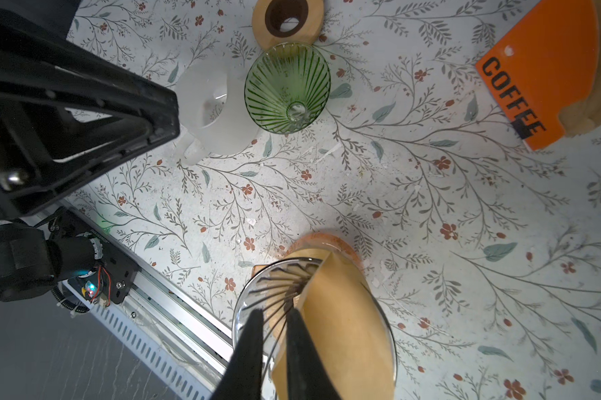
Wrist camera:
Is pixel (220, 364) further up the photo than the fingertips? no
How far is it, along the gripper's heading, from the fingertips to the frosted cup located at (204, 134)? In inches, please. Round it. 9 in
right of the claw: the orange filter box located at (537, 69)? yes
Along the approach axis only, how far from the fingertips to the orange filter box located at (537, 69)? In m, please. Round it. 0.17 m
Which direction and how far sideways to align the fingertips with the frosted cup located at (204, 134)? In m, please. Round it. left: 0.08 m
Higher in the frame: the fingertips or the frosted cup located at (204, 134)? the frosted cup located at (204, 134)
